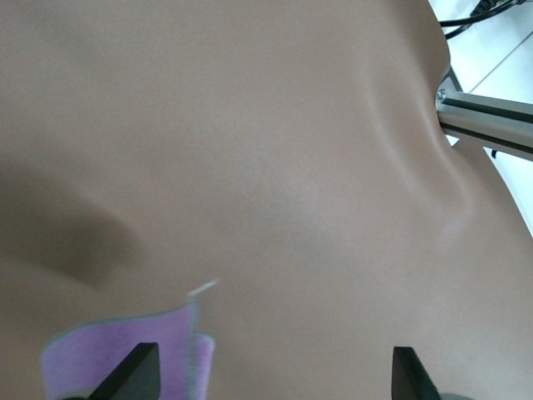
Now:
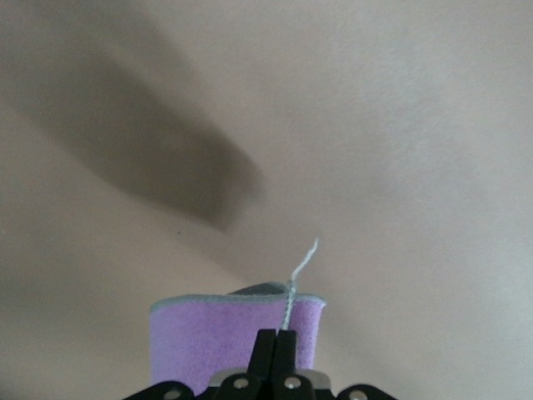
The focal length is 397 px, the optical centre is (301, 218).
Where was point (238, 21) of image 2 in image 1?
[100, 161]
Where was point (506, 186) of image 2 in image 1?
[328, 238]
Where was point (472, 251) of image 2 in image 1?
[322, 293]
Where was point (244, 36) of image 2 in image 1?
[106, 170]
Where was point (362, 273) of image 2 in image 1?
[242, 331]
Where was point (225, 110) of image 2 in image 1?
[100, 223]
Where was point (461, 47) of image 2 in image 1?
[261, 154]
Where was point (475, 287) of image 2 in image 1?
[336, 321]
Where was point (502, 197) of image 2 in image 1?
[328, 247]
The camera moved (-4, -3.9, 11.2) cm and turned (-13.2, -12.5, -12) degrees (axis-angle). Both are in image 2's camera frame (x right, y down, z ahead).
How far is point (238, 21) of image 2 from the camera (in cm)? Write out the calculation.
In image 1: (100, 161)
Lens distortion: small
With the camera's turn undone = (100, 161) rotated by (13.2, 12.5, 12) degrees = (214, 39)
Disparity in x = 214 - 238 = -24 px
Pixels from centre = 214 - 301 = -87 px
Depth = (focal length * move right - pixels from centre * move ahead) / disparity = (397 * (-4) - (-87) * 11.2) / (-24) = (-1588 - (-974.4)) / (-24) = -613.6 / (-24) = 25.6 cm
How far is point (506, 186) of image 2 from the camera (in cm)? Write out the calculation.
In image 1: (328, 238)
Lens distortion: small
With the camera's turn undone = (328, 238) rotated by (13.2, 12.5, 12) degrees = (423, 160)
Disparity in x = 423 - 506 = -83 px
Pixels from centre = 423 - 301 = 122 px
Depth = (focal length * move right - pixels from centre * move ahead) / disparity = (397 * (-4) - 122 * 11.2) / (-83) = (-1588 - 1366.4) / (-83) = -2954.4 / (-83) = 35.6 cm
